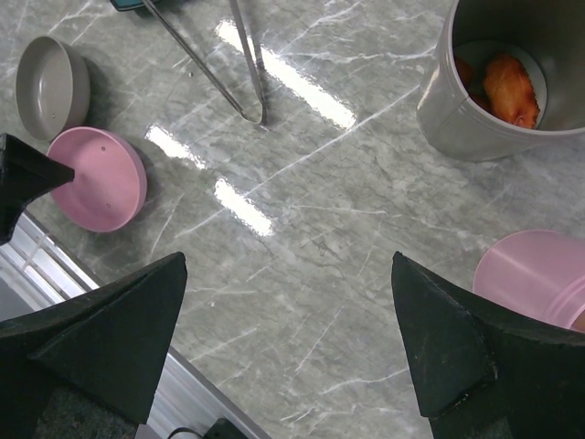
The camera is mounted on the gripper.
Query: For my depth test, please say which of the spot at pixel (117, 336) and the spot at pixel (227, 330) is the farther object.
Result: the spot at pixel (227, 330)
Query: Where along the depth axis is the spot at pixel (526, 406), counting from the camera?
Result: 6.2 cm
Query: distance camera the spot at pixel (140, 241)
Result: 40.5 cm
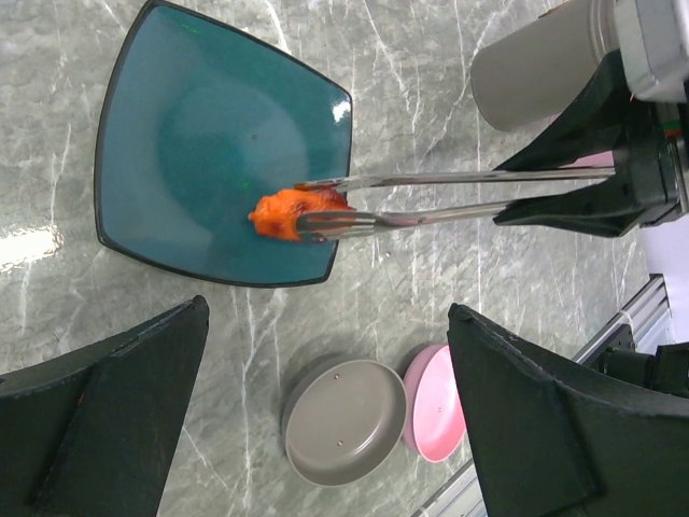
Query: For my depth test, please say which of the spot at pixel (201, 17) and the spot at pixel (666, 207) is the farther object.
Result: the spot at pixel (201, 17)
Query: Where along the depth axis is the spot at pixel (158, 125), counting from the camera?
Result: 28.1 cm
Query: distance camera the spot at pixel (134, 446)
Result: 9.9 cm
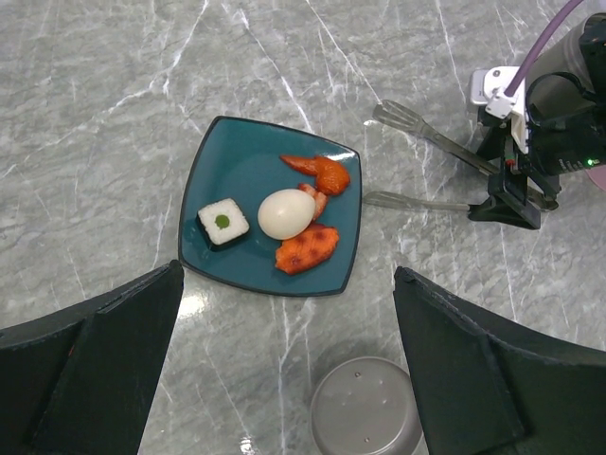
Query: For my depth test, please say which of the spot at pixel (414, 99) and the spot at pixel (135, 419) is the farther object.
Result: the spot at pixel (414, 99)
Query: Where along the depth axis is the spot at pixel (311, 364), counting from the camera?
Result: 37.6 cm
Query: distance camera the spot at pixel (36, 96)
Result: 38.7 cm
